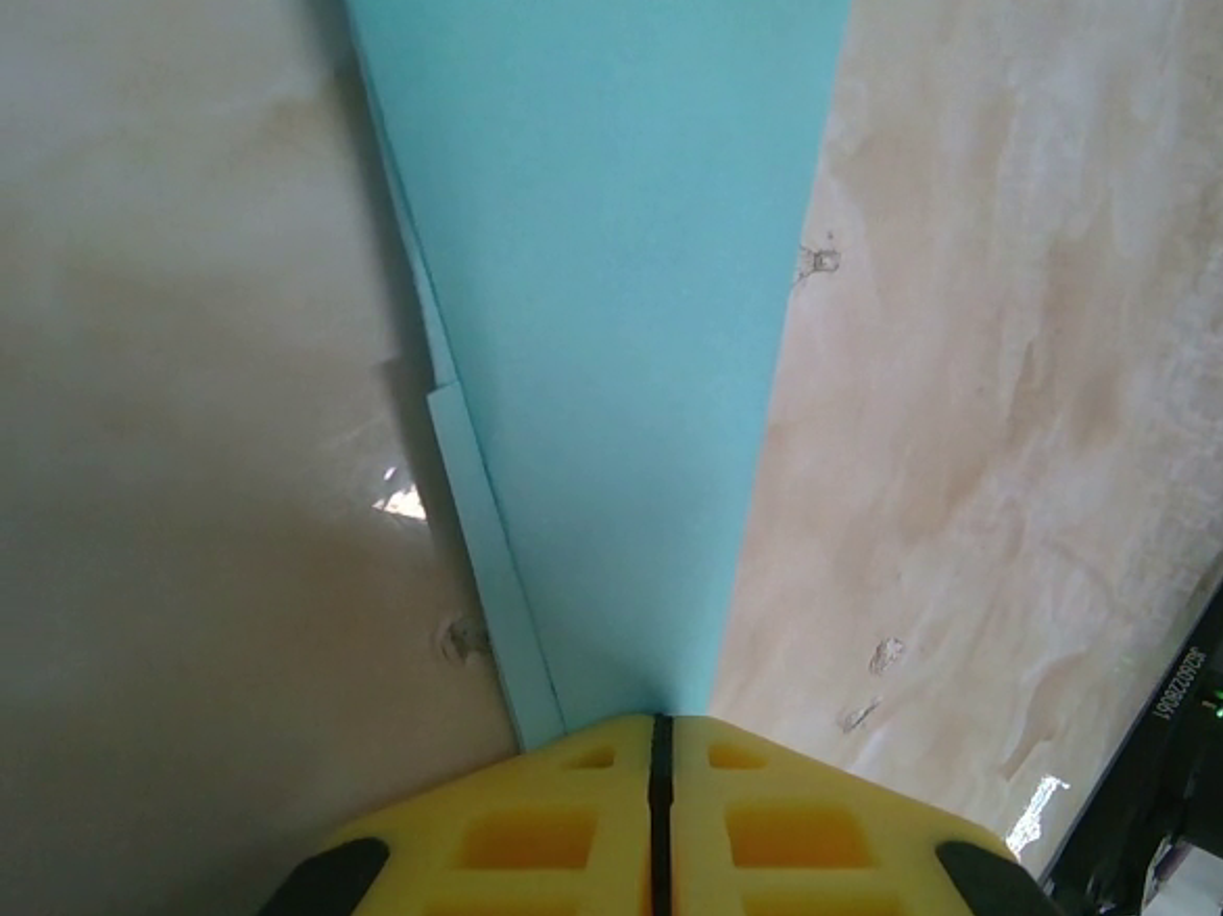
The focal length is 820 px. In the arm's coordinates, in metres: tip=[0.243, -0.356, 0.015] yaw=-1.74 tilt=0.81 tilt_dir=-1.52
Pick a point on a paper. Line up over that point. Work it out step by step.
Paper: at (606, 261)
Spot straight below the gripper: (645, 745)
Error right in the image ~ -0.010 m
Error up in the image ~ 0.055 m
Image right, in the arm's axes = (cos(yaw), sin(yaw)) = (cos(-1.74), sin(-1.74)) = (-0.168, -0.986)
Image up, in the arm's axes = (-sin(yaw), cos(yaw)) = (0.986, -0.168)
Move = error right * image right + error up * image up = -0.010 * (-0.168, -0.986) + 0.055 * (0.986, -0.168) = (0.056, 0.001) m
Goal = tip + move = (0.243, -0.356) + (0.056, 0.001) = (0.299, -0.355) m
Distance to move = sqrt(0.056**2 + 0.001**2) = 0.056 m
Lined up before moving (within 0.02 m)? 0.056 >= 0.02, so no
